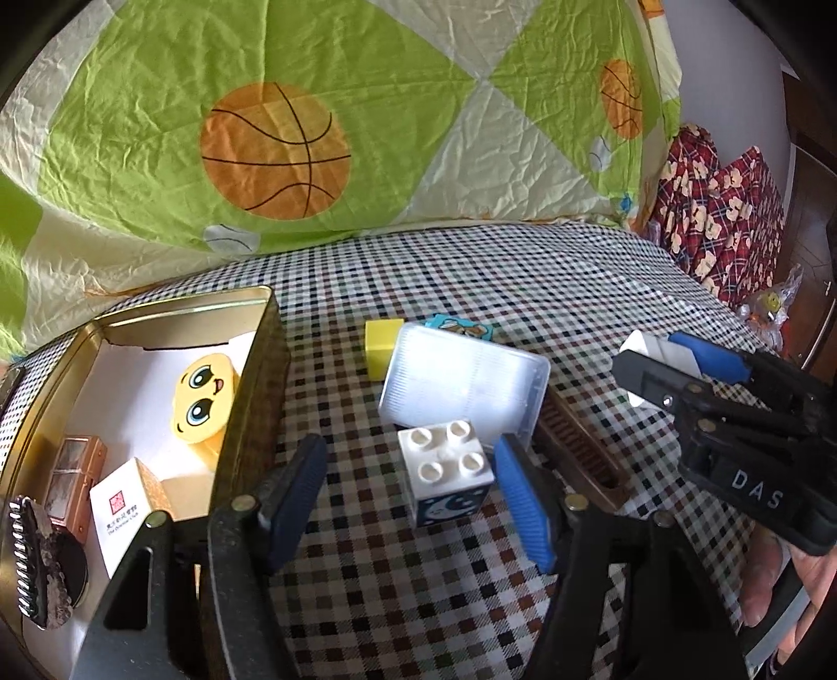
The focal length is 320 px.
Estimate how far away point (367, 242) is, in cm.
37.0
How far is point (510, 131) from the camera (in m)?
0.320
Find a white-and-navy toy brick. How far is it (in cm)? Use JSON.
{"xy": [447, 473], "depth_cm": 11.2}
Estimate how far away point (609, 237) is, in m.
0.396
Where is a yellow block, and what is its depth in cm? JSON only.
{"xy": [381, 348], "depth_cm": 18.4}
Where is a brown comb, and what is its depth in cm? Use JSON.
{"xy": [580, 454], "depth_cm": 14.3}
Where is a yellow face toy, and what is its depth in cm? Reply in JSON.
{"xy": [206, 398], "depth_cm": 13.5}
